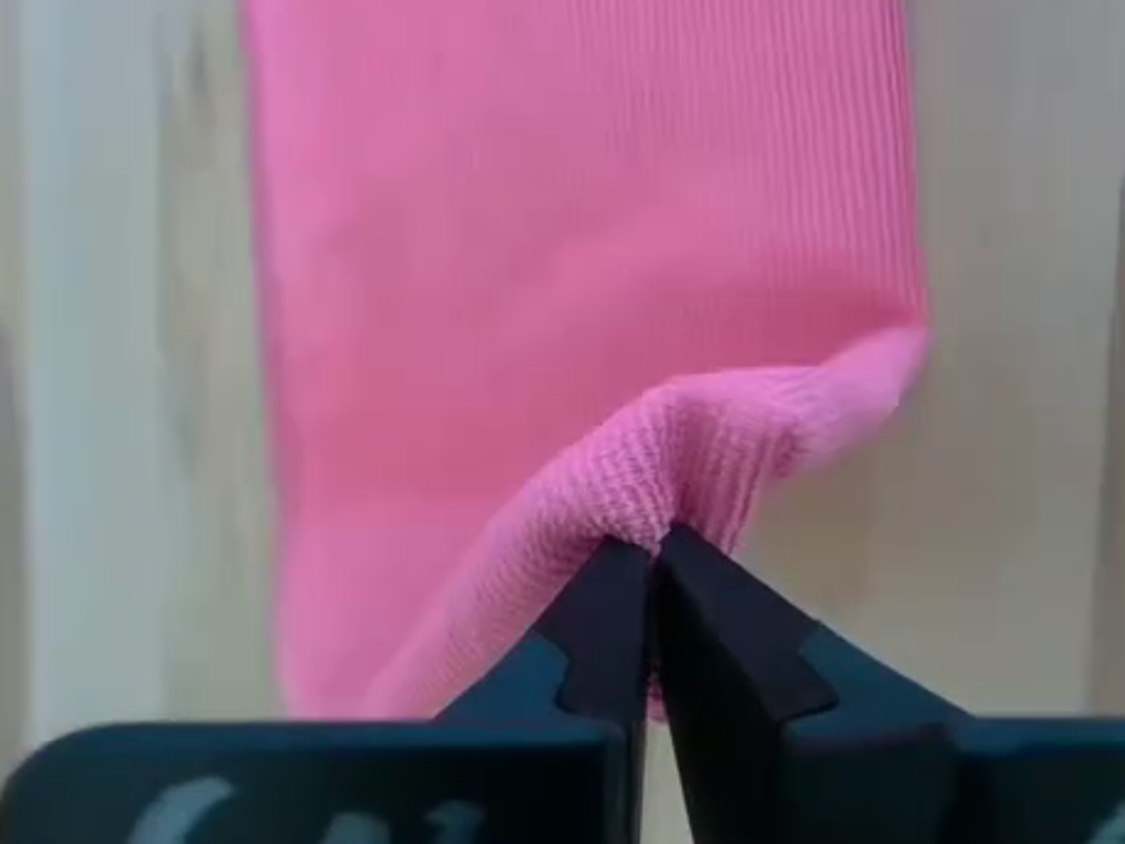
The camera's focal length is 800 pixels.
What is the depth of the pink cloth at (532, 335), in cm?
18.3
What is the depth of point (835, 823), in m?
0.049
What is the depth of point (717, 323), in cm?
17.0
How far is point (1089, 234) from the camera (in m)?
0.153
